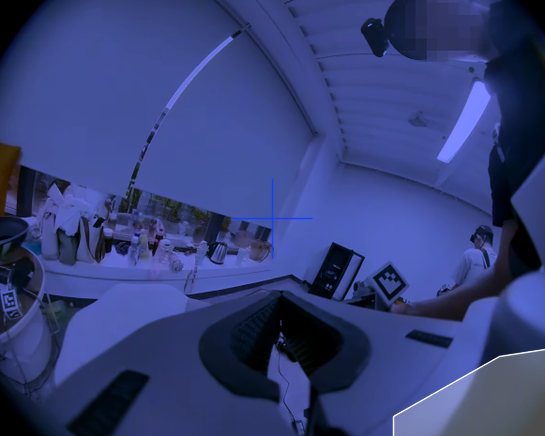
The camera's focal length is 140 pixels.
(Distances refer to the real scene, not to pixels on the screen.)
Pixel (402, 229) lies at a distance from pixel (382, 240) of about 0.46 m.
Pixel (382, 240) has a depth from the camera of 2.19 m.
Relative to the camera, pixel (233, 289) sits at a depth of 1.58 m.
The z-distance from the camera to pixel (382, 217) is 2.26 m.
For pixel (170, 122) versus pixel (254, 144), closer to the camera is pixel (170, 122).
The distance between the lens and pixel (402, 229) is 2.03 m.
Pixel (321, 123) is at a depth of 1.90 m.
